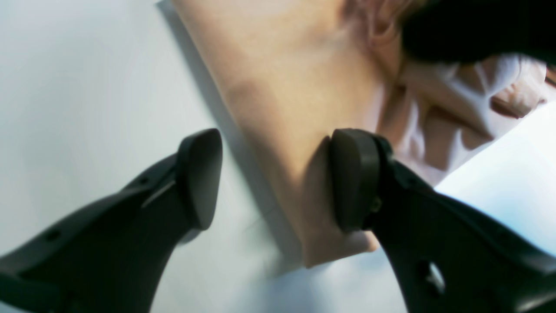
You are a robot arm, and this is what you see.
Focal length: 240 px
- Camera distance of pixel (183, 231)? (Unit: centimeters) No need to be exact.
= 9
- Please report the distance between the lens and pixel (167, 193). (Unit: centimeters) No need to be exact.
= 7
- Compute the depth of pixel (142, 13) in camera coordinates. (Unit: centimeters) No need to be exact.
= 13
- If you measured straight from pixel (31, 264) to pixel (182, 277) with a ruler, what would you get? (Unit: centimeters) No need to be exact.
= 7
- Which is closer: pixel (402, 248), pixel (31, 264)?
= pixel (31, 264)
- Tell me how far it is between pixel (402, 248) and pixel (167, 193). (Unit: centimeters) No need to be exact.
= 8
